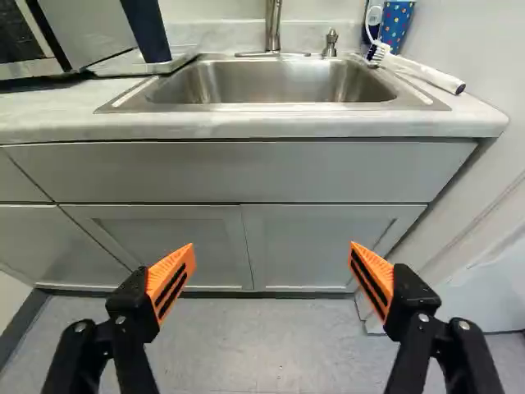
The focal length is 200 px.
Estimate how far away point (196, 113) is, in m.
0.330
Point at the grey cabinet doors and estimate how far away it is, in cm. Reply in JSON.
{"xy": [316, 245], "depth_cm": 60.2}
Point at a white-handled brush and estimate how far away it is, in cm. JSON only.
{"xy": [422, 73], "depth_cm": 44.3}
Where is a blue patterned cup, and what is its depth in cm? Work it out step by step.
Pixel: (395, 22)
Endpoints: (381, 22), (408, 28)
Apparent size = sqrt((408 - 381)^2 + (28 - 22)^2) = 28 px
Physical size ≈ 8.4 cm
Distance = focal length * physical size / apparent size = 200 * 8.4 / 28 = 60.0 cm
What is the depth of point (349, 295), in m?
0.977
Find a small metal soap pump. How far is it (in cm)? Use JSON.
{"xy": [331, 43], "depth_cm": 69.6}
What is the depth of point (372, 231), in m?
0.547
